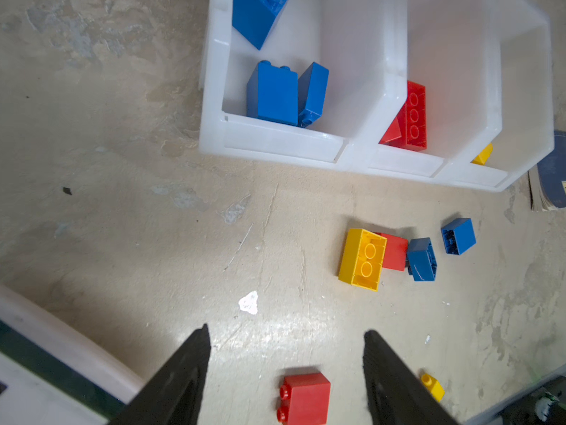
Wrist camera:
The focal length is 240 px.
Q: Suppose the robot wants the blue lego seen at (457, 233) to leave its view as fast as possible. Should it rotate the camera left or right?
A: left
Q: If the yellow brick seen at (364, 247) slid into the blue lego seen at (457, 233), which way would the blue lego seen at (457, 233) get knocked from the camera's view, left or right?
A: right
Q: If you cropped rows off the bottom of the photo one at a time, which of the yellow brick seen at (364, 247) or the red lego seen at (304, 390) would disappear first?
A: the red lego
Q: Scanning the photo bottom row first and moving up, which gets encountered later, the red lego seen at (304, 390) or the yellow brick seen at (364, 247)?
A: the yellow brick
